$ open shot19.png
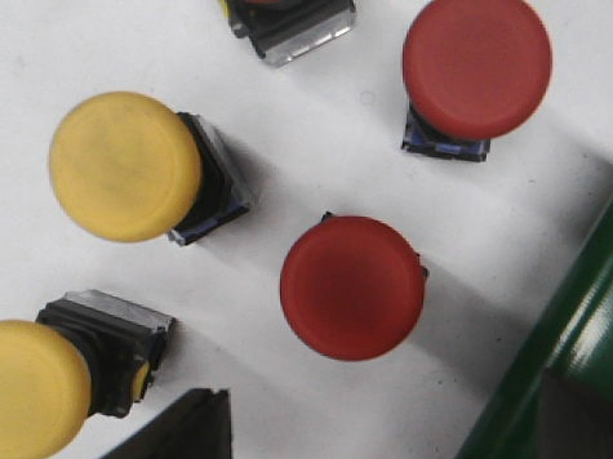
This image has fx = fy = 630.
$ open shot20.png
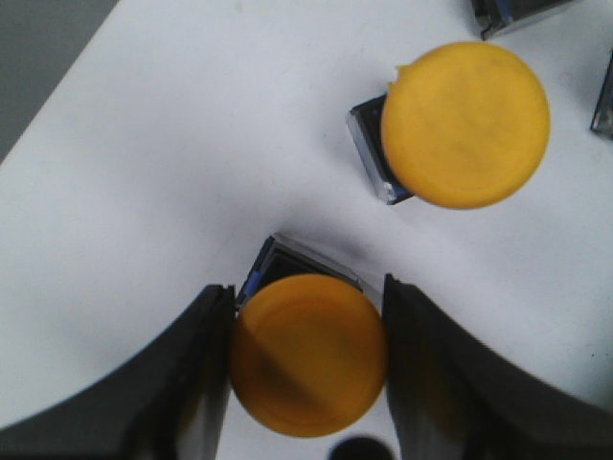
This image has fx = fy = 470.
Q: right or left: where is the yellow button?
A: Right.
